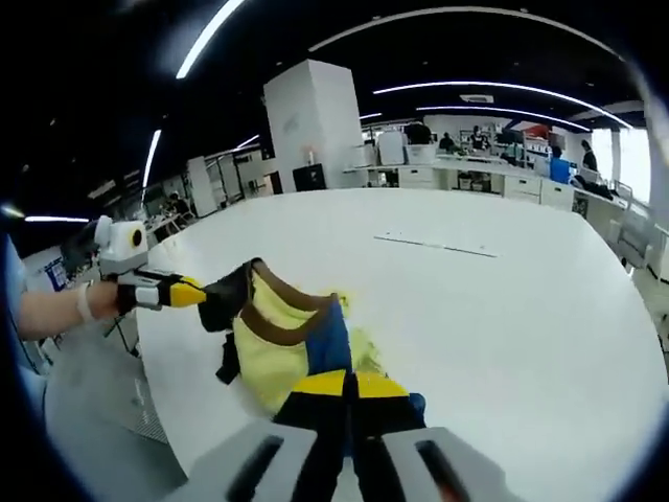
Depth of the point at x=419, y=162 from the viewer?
Its depth is about 2083 mm.
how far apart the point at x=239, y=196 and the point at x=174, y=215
Close to 2286 mm.
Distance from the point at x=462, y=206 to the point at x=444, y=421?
716 mm
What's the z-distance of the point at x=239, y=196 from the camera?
That's 5764 mm.
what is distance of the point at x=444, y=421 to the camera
It's about 153 mm away.
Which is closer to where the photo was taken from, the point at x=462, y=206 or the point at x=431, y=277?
That's the point at x=431, y=277.
